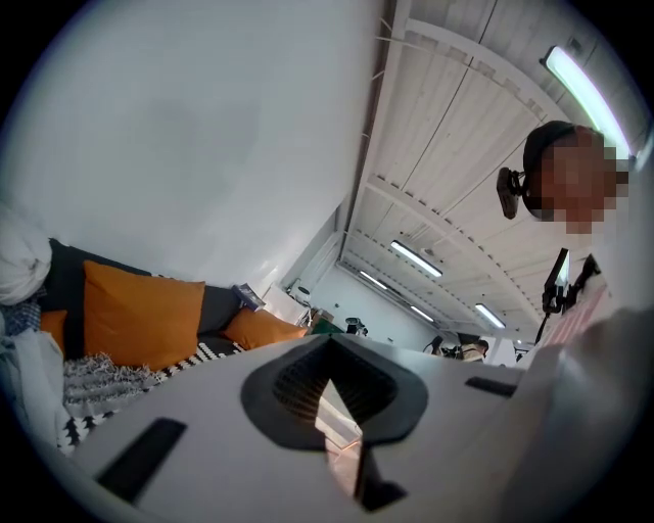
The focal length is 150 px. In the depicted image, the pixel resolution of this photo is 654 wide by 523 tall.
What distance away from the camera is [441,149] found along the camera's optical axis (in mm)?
1174

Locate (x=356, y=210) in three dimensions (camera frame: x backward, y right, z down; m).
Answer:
(-2.820, 0.533, -0.950)

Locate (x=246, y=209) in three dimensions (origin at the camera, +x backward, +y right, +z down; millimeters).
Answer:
(-770, -446, -281)

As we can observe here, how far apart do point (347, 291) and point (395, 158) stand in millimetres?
5168

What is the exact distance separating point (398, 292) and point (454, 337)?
3471mm

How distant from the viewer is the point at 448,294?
11.398 feet

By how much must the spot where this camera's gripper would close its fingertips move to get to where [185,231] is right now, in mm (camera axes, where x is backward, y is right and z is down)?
(-392, -600, -177)

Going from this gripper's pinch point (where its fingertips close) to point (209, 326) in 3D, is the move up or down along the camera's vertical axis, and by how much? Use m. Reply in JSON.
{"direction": "down", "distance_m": 0.350}

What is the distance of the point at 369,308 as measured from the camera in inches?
235.38

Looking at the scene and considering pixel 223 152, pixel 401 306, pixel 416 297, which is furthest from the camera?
pixel 401 306

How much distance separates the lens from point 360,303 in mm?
6021

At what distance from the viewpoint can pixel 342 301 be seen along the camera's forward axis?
19.787 ft

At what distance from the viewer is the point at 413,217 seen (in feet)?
7.534

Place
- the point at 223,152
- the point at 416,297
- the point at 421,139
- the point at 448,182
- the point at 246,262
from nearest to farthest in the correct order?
the point at 223,152 < the point at 246,262 < the point at 421,139 < the point at 448,182 < the point at 416,297

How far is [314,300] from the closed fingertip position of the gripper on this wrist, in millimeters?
6084

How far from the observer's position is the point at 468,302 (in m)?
3.191

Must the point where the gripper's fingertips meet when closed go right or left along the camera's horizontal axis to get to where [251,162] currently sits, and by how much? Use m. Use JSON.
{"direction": "left", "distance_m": 0.366}

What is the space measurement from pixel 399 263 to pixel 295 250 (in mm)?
2923

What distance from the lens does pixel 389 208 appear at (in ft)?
8.157

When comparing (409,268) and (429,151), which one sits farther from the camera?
(409,268)

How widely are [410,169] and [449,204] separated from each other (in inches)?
27.65

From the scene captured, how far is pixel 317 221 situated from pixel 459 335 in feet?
24.155

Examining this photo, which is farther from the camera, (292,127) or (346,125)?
(346,125)

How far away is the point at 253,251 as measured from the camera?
3.471 ft

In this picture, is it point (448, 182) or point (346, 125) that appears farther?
point (448, 182)

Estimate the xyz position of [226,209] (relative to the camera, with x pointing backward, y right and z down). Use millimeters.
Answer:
(-647, -490, -247)

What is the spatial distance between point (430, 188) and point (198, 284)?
243.9 centimetres
